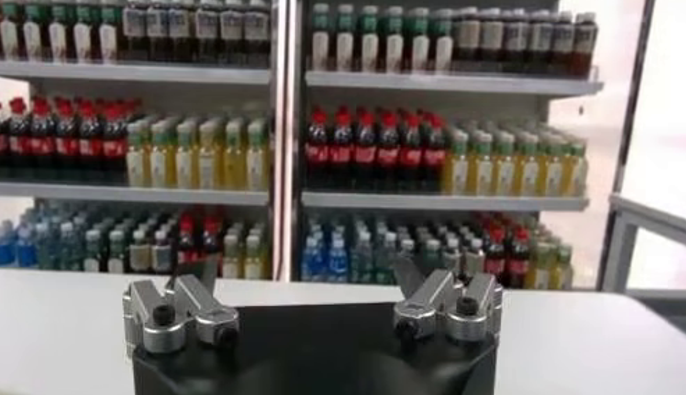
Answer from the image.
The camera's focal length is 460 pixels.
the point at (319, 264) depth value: 1430 mm
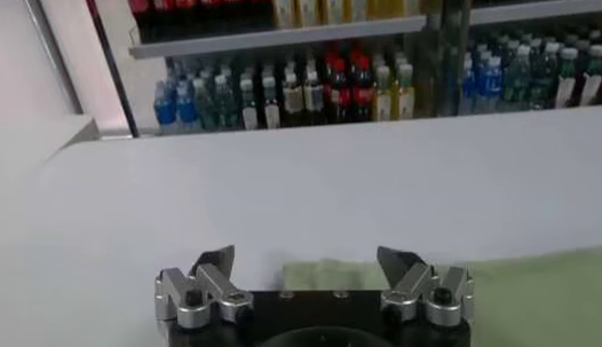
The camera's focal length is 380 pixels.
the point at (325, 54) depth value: 1286 mm
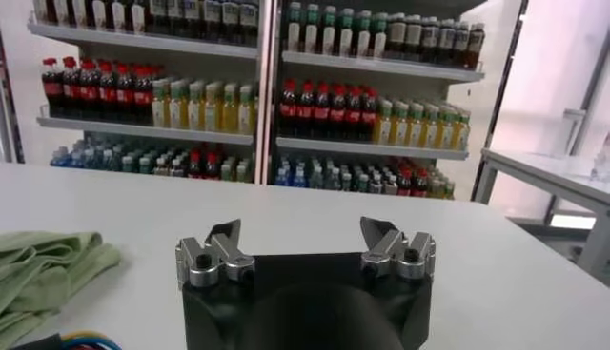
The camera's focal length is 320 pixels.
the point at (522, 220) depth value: 2284 mm
